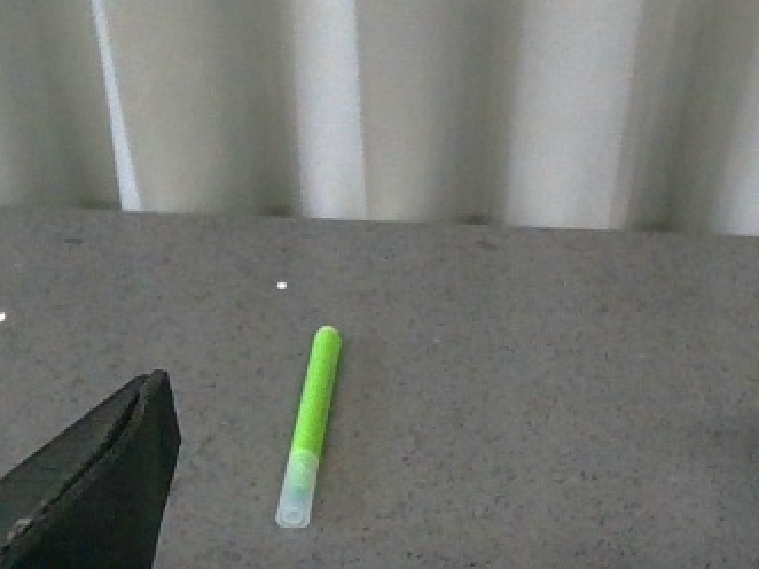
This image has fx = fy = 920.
Give the up/down error between the gripper's forward axis and the green marker, measured in the wrist camera view. Measure in inches. Round it. Answer in a sentence. Seen from the wrist camera, the green marker sits off the gripper axis vertically, at 10 in down.
Where does the green marker sit, left or right, with respect to the gripper? Answer in a sentence. To line up with the green marker, the gripper must shift left.
how far forward along the approach axis is the green marker relative to the finger tips
Measure in inches. Round it. Answer in a sentence. Moving straight along its axis, the tool tip reaches the level of the green marker after 11 in.
